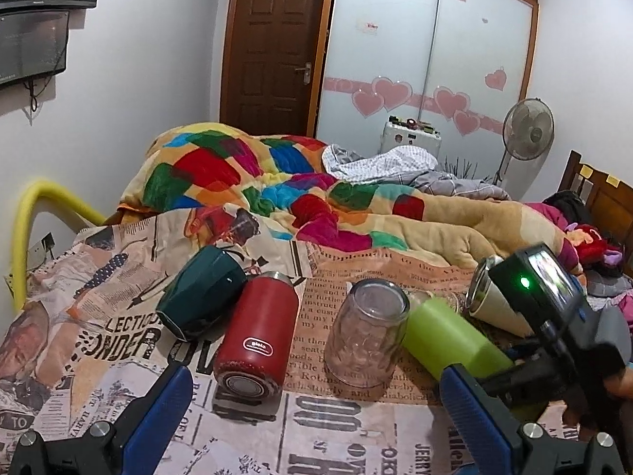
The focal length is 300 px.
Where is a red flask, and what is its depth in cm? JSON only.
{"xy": [251, 358], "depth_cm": 21.8}
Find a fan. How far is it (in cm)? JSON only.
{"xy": [527, 131], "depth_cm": 126.9}
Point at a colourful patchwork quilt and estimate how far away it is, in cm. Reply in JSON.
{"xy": [208, 164], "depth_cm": 67.6}
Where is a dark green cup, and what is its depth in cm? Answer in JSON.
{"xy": [211, 281], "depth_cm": 27.7}
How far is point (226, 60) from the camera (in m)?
2.082
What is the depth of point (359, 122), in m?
1.892
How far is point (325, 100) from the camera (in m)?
1.813
